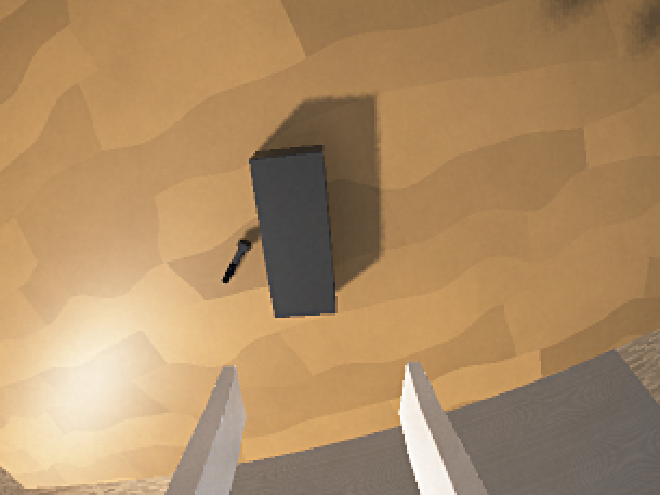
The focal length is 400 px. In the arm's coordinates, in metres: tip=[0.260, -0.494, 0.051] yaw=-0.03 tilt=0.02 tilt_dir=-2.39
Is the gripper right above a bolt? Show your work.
Bolt: pixel (236, 260)
Going straight down, the gripper lands at: (322, 258)
Gap right in the picture: about -0.052 m
Gap up in the picture: about -0.009 m
Picture right, in the arm's axes = (cos(yaw), sin(yaw)) = (cos(-0.03), sin(-0.03)) = (1.000, -0.030)
Picture up, in the arm's axes = (-sin(yaw), cos(yaw)) = (0.030, 1.000)
Move = gap right * picture right + gap up * picture up = -0.052 * (1.000, -0.030) + (-0.009) * (0.030, 1.000) = (-0.052, -0.007) m
Goal = tip + move = (0.260, -0.494) + (-0.052, -0.007) = (0.208, -0.501) m
Length of the move = sqrt((-0.052)^2 + (-0.007)^2) = 0.052 m
Lined up (within 0.02 m)? 0.052 >= 0.02, so no
